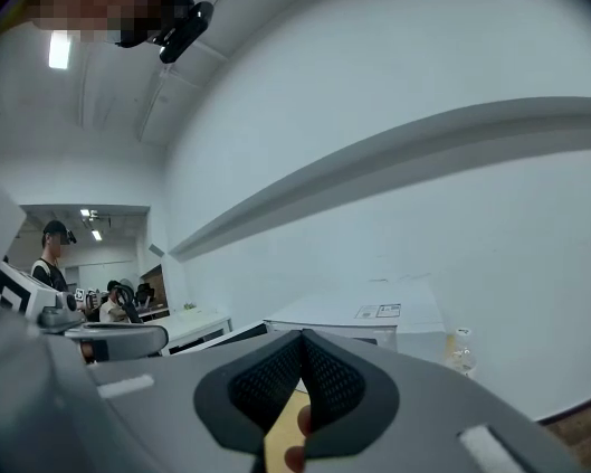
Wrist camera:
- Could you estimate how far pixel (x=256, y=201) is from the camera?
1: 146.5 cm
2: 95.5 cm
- 2
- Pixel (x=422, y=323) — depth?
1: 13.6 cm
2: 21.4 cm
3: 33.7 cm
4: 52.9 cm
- 2
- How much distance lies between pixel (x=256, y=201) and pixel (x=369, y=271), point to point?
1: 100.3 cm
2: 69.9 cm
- 2
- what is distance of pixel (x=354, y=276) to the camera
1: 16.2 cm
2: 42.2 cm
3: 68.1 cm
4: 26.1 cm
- 3
